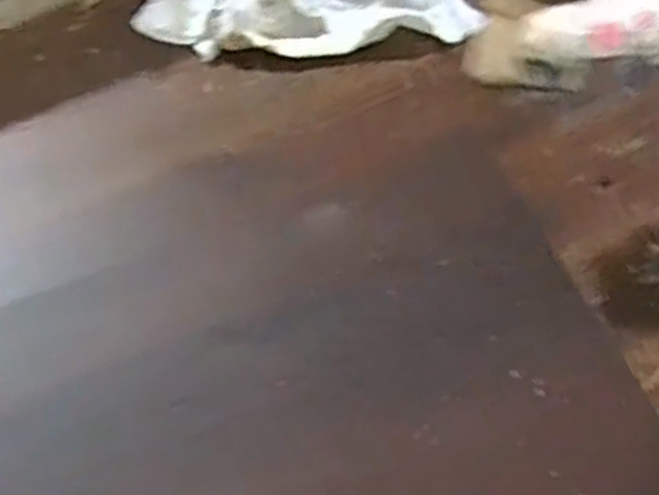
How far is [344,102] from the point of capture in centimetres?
57.1

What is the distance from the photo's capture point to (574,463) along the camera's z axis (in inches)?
15.16

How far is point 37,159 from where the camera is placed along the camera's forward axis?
54.3cm

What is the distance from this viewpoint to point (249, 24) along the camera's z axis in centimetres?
57.5

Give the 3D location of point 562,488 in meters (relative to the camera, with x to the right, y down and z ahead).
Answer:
(0.096, 0.100, 0.383)

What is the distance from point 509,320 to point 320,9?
0.955 feet

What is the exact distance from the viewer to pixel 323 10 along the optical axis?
604mm

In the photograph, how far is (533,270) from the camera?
40.7 cm

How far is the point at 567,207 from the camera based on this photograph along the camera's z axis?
0.562 metres

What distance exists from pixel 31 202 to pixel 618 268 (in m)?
0.349

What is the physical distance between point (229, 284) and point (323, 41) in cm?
21.5

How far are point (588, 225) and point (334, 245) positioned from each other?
0.200 m

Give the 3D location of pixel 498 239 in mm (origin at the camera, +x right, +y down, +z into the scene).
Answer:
(76, -4, 412)

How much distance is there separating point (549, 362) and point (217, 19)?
0.989ft

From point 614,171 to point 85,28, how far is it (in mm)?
351

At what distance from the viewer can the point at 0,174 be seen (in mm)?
536

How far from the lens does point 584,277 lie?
1.769ft

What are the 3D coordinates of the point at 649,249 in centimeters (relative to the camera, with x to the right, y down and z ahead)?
(19.1, 0.1, 55.3)
